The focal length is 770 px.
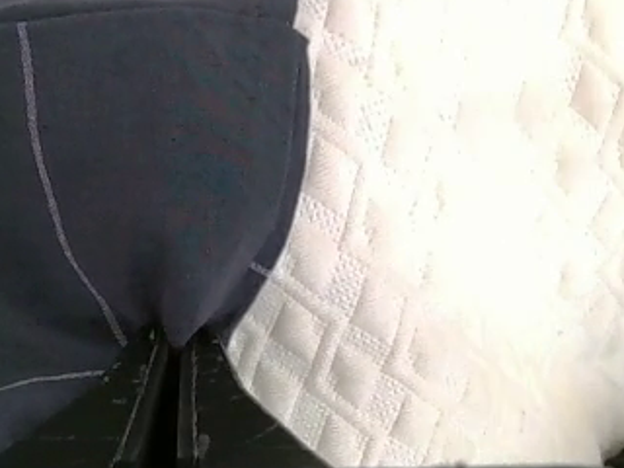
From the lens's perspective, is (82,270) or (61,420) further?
(82,270)

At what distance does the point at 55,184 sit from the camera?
136 millimetres

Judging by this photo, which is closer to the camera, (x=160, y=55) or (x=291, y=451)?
(x=291, y=451)

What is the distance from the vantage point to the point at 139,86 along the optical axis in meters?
0.14

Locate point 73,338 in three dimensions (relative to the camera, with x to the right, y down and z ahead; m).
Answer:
(-0.045, 0.020, 0.139)

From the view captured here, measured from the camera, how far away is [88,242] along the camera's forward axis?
136mm

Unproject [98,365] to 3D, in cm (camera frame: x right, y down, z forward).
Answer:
(-4.1, 2.5, 14.1)

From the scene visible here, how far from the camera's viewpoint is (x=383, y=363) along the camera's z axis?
159 mm

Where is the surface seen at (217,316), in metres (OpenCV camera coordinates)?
(-0.018, 0.015, 0.139)

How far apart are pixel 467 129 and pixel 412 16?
27 mm

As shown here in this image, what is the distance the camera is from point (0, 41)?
138 mm

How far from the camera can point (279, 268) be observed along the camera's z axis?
0.15 m

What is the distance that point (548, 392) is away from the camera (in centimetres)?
19.0

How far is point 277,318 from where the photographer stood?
0.490 feet

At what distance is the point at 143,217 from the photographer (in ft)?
0.44

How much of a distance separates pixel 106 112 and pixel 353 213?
0.05 metres

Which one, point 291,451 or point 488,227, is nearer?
point 291,451

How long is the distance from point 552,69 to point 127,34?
0.10 meters

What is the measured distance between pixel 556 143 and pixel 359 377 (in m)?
0.07

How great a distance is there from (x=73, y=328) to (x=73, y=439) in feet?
0.19

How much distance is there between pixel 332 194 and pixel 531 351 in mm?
67
